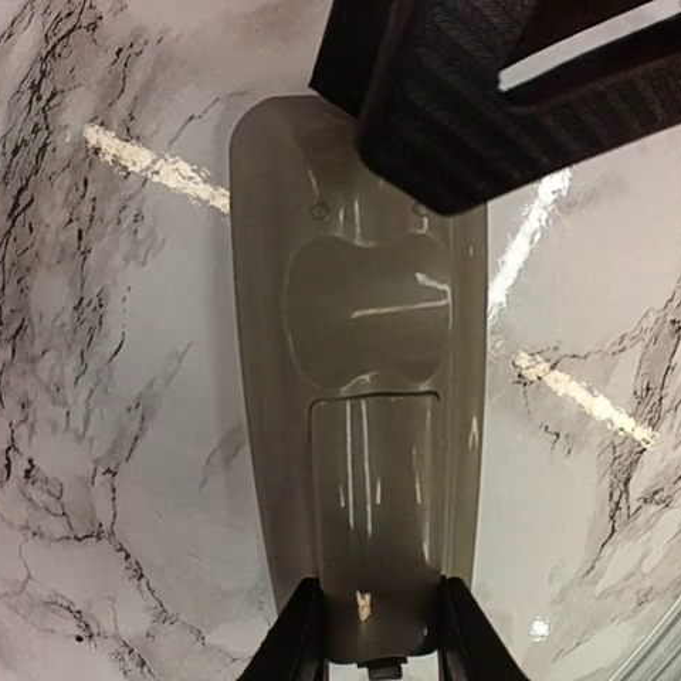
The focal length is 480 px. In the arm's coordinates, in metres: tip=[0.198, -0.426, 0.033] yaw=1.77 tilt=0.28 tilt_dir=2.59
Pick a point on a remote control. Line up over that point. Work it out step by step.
Remote control: at (369, 426)
Going straight down, the gripper lands at: (382, 599)
Error right in the picture ≈ -0.002 m
Error up in the picture ≈ 0.041 m
Picture right, in the arm's axes = (cos(yaw), sin(yaw)) = (cos(1.77), sin(1.77)) = (-0.198, 0.980)
Picture up, in the arm's axes = (-sin(yaw), cos(yaw)) = (-0.980, -0.198)
Move = error right × picture right + error up × picture up = -0.002 × (-0.198, 0.980) + 0.041 × (-0.980, -0.198) = (-0.040, -0.010) m
Goal = tip + move = (0.198, -0.426) + (-0.040, -0.010) = (0.158, -0.436) m
Length of the move = √((-0.040)² + (-0.010)²) = 0.041 m
Lined up already (within 0.02 m)? 0.041 ≥ 0.02, so no
